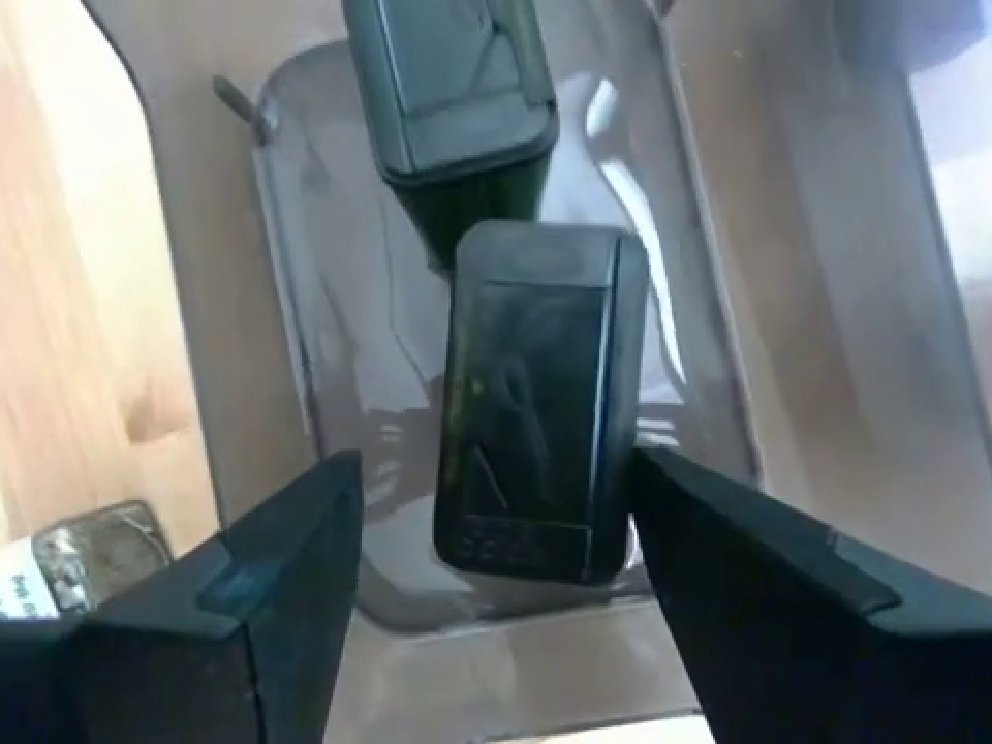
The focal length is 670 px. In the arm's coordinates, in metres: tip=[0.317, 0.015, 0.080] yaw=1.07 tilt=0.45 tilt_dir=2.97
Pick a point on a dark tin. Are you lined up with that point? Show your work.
Dark tin: pixel (532, 393)
Where the gripper would land: (488, 489)
Error right in the image: about 0.007 m
Error up in the image: about 0.015 m
Image right, in the arm's axes = (cos(yaw), sin(yaw)) = (cos(1.07), sin(1.07)) = (0.480, 0.877)
Image up, in the arm's axes = (-sin(yaw), cos(yaw)) = (-0.877, 0.480)
Move = error right * image right + error up * image up = 0.007 * (0.480, 0.877) + 0.015 * (-0.877, 0.480) = (-0.010, 0.013) m
New position = tip + move = (0.317, 0.015) + (-0.010, 0.013) = (0.307, 0.028) m
Length of the move = sqrt((-0.010)^2 + 0.013^2) = 0.016 m
Lined up (within 0.02 m)? 0.016 < 0.02, so yes
